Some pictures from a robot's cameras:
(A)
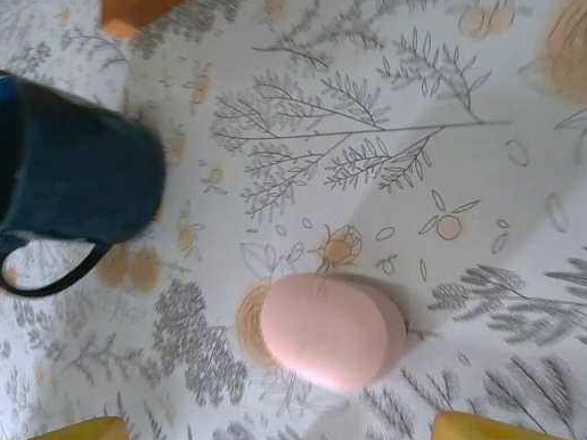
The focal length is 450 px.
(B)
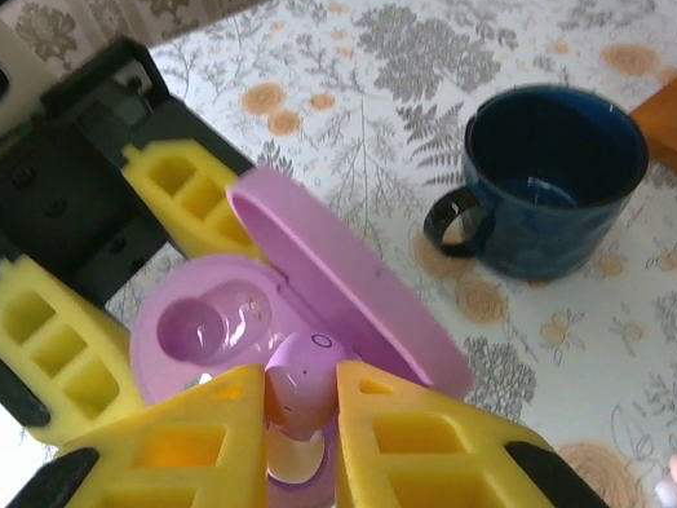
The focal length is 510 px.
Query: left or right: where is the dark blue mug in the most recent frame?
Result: right
